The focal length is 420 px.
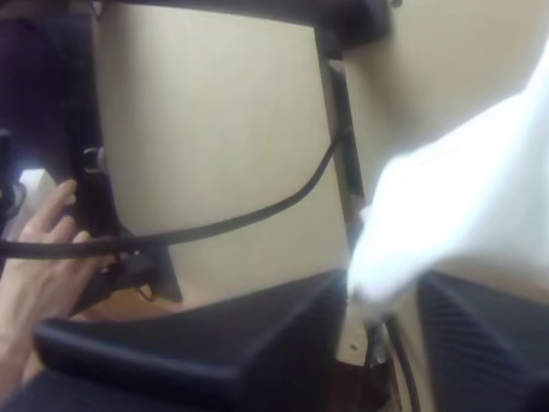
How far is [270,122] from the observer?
316 mm

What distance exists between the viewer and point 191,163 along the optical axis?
406 mm

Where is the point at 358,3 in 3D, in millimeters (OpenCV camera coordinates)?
(47, -124, 229)

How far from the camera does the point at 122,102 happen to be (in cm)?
49.7

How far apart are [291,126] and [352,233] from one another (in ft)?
0.295

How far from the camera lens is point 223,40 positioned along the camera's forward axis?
33.6 cm

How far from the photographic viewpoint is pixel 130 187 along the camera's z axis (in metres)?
0.524

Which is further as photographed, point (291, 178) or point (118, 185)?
point (118, 185)

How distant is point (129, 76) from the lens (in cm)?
47.4

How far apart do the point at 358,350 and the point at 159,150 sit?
293 millimetres

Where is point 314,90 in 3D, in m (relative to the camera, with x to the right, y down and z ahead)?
(0.026, -0.080, 0.279)

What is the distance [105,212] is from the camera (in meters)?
0.594

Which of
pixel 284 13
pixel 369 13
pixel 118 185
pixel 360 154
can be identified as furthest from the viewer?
pixel 118 185

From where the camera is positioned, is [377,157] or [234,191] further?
[234,191]

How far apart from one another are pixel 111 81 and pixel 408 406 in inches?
19.92

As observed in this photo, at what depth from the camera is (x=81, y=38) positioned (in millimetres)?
554

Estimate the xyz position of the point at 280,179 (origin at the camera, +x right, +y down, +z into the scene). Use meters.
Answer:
(0.005, -0.020, 0.322)

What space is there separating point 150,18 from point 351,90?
0.941 feet

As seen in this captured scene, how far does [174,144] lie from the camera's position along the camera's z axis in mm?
423

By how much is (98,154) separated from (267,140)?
36.3 cm

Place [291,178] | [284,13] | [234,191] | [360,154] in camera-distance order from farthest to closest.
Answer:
[234,191] → [291,178] → [360,154] → [284,13]

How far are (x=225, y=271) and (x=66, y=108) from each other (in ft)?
1.196
